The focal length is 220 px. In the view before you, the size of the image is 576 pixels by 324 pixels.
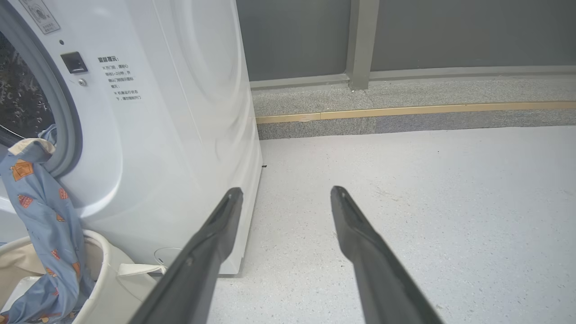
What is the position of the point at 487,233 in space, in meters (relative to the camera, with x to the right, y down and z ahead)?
(0.514, 0.184, 0.542)

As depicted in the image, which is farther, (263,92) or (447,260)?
(263,92)

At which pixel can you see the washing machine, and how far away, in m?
[171,112], 0.262 m

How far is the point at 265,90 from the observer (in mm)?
1061

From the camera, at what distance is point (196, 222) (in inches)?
14.67

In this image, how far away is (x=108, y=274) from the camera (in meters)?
0.324

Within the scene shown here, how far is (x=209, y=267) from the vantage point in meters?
0.073

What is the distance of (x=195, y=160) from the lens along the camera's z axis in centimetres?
31.3

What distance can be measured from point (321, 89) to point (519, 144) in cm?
81.6

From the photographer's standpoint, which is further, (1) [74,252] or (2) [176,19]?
(1) [74,252]

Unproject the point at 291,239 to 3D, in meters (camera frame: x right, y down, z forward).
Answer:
(0.015, 0.206, 0.580)

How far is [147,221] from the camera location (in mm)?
377

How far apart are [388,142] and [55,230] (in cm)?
99.5

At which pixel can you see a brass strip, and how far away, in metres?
[404, 110], 0.906 metres

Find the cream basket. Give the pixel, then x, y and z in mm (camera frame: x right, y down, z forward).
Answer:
(108,274), at (-266, 171, 324)

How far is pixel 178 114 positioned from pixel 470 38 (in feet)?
4.334

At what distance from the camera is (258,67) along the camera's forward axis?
3.456 feet

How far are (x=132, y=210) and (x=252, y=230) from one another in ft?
1.033

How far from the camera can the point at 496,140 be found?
0.851 m
